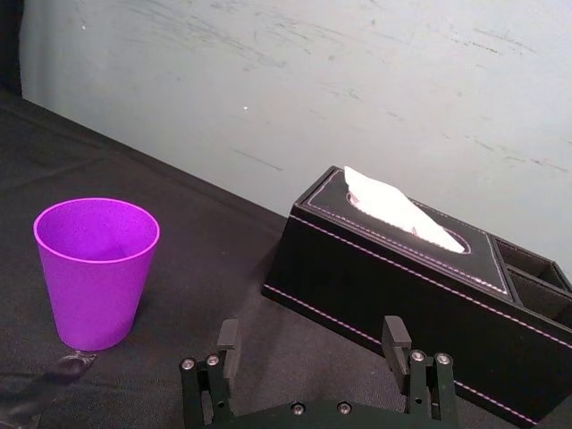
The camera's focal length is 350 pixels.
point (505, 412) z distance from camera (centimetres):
27.1
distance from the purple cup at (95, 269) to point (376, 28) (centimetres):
55.7
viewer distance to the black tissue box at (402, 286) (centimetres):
26.1
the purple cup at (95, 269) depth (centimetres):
17.7
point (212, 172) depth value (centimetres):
76.3
